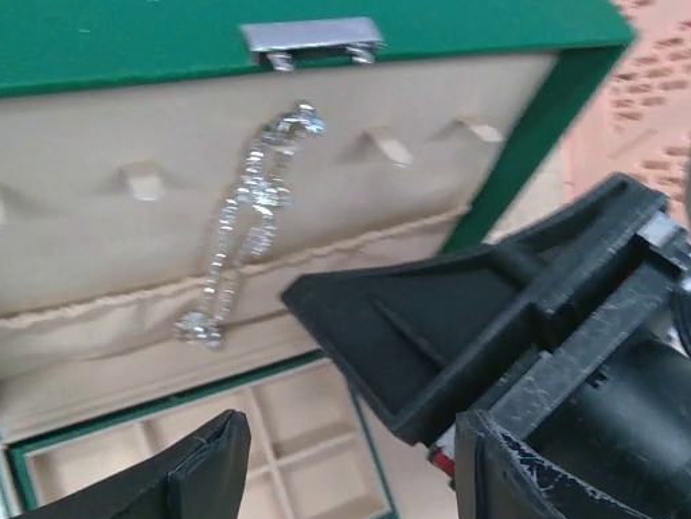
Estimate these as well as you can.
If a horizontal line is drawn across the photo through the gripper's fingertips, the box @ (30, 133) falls above it.
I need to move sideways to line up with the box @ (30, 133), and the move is 8.0 centimetres left.
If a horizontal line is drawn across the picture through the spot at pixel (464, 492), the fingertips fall above it.
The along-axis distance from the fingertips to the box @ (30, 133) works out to 4.8 centimetres.
